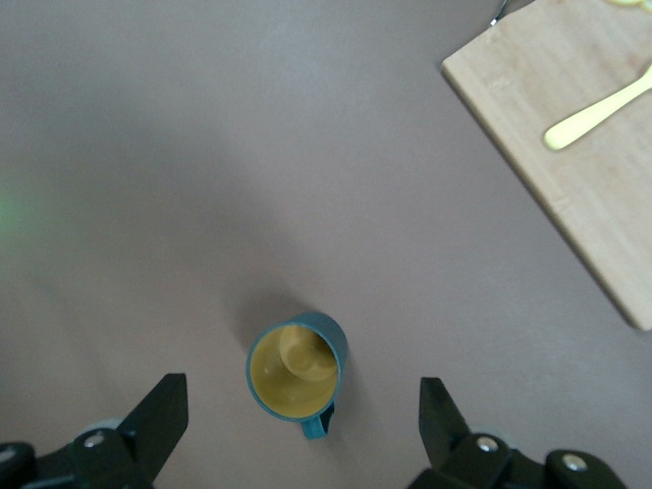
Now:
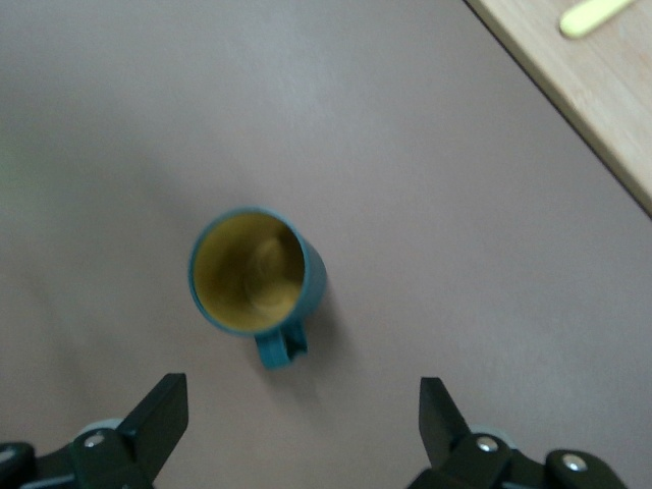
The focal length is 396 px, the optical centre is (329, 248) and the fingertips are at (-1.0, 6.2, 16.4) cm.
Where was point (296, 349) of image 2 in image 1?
[327, 416]
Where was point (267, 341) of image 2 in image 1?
[309, 423]
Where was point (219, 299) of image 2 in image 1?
[271, 391]
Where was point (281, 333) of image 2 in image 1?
[319, 417]
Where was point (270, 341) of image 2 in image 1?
[311, 422]
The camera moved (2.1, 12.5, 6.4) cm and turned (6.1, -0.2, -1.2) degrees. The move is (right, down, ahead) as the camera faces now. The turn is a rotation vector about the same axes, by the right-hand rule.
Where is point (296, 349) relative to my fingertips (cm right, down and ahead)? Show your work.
In image 1: (327, 416)
Lens distortion: small
Without the rotation = (327, 416) rotated by (-6.1, 0.2, 1.2) degrees = (324, 468)
Disparity in y = 468 − 349 = 119 px
Pixels from centre = 468 − 248 = 220 px
Depth = (focal length × move down − pixels from centre × move ahead) / disparity = (396 × 12.5 − 220 × 6.4) / 119 = (4950 − 1408) / 119 = 3542 / 119 = 29.8 cm
Right of the camera = (x − centre x) × depth / focal length = (296 − 329) × 29.8 / 396 = -2.5 cm
Down from the camera = (y − centre y) × depth / focal length = (349 − 248) × 29.8 / 396 = 7.6 cm
From the fingertips = (right, down, depth) − fingertips = (-2.5, 7.6, 29.8) − (-1.0, 6.2, 16.4) = (-1.5, 1.4, 13.4) cm
Would the fingertips close on that exact spot? no
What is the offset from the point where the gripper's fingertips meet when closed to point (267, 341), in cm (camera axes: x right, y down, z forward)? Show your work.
In image 1: (309, 423)
Lens distortion: small
Without the rotation = (309, 423) rotated by (-6.1, 0.2, 1.2) degrees = (305, 476)
Disparity in y = 476 − 341 = 135 px
Pixels from centre = 476 − 248 = 228 px
Depth = (focal length × move down − pixels from centre × move ahead) / disparity = (396 × 12.5 − 228 × 6.4) / 135 = (4950 − 1459.2) / 135 = 3490.8 / 135 = 25.9 cm
Right of the camera = (x − centre x) × depth / focal length = (267 − 329) × 25.9 / 396 = -4.1 cm
Down from the camera = (y − centre y) × depth / focal length = (341 − 248) × 25.9 / 396 = 6.1 cm
From the fingertips = (right, down, depth) − fingertips = (-4.1, 6.1, 25.9) − (-1.0, 6.2, 16.4) = (-3.1, -0.1, 9.5) cm
Would the fingertips close on that exact spot? no
